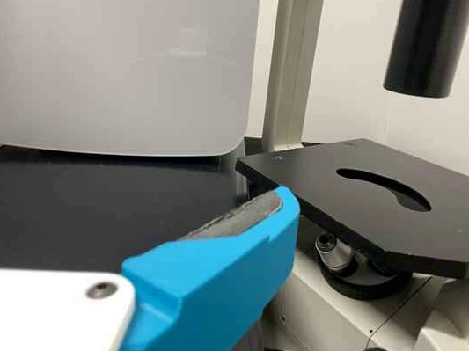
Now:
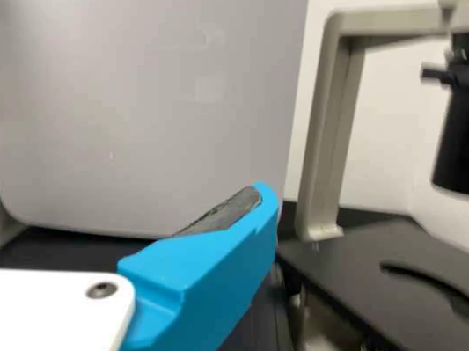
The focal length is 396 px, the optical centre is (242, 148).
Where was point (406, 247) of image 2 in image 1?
[362, 155]
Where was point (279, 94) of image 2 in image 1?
[242, 8]
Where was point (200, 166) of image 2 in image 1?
[166, 85]
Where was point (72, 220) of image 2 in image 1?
[42, 141]
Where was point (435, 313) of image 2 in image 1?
[380, 202]
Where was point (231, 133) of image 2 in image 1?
[196, 50]
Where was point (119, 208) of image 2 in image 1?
[88, 128]
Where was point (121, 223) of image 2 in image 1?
[92, 143]
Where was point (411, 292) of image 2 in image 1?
[361, 187]
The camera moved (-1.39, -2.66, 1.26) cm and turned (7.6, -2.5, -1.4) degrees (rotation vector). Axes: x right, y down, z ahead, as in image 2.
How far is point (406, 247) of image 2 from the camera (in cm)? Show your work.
Match in image 1: (362, 155)
Lens distortion: small
With the camera's turn undone = (362, 155) rotated by (-7.6, 2.5, 1.4) degrees = (382, 212)
Parallax in y = 212 − 247 = -35 px
Pixels from centre = 212 − 148 = 64 px
Depth = (focal length × move down − pixels from centre × move ahead) ÷ parallax = (396 × (-2.66) − 64 × 1.26) ÷ (-35) = (-1053.36 − 80.64) ÷ (-35) = -1134 ÷ (-35) = 32.4 cm
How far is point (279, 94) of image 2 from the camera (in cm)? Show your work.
Match in image 1: (242, 8)
Lens distortion: small
With the camera's turn undone = (242, 8) rotated by (-7.6, 2.5, 1.4) degrees = (262, 65)
Parallax in y = 65 − 94 = -29 px
Pixels from centre = 65 − 148 = -83 px
Depth = (focal length × move down − pixels from centre × move ahead) ÷ parallax = (396 × (-2.66) − (-83) × 1.26) ÷ (-29) = (-1053.36 − (-104.58)) ÷ (-29) = -948.78 ÷ (-29) = 32.7 cm
